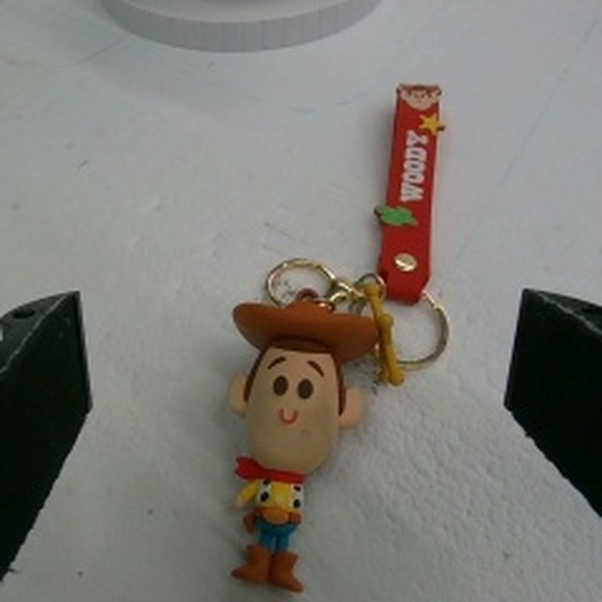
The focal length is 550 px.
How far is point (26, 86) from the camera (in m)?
0.260
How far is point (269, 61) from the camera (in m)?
0.265
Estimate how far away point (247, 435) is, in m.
0.141
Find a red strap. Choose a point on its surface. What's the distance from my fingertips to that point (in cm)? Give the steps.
Where the fingertips would meet: at (283, 332), depth ~ 11.2 cm
Red strap: at (405, 214), depth ~ 19.3 cm
Forward = object depth - fingertip depth = 19.3 - 11.2 = 8.1 cm
Right of the fingertips ~ 4.9 cm
Down from the fingertips ~ -3.7 cm
Total distance = sqrt(forward**2 + right**2 + down**2) = sqrt(8.1**2 + 4.9**2 + (-3.7)**2) = 10.2 cm
